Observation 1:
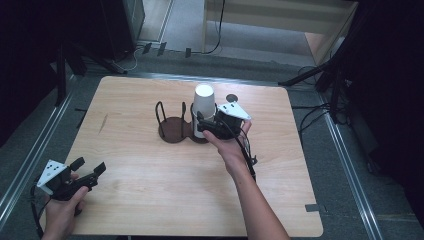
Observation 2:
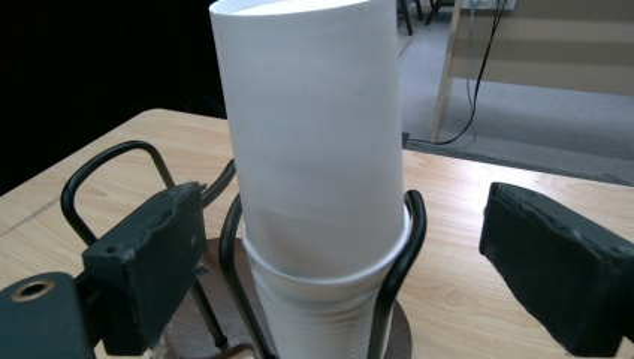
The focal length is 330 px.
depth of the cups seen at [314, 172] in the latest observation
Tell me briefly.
Its depth is about 3.9 inches.

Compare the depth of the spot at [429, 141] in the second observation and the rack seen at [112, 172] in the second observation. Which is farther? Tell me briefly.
The spot at [429, 141] in the second observation is the farther one.

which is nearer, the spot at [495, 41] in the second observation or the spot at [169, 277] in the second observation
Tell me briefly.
The spot at [169, 277] in the second observation is the nearer one.

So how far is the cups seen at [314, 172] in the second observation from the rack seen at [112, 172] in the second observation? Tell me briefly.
15.9 inches

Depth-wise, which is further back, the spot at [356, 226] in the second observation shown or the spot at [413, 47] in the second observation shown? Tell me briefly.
Farther: the spot at [413, 47] in the second observation shown

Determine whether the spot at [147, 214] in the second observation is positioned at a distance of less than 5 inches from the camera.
yes

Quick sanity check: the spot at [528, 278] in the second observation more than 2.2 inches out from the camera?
yes

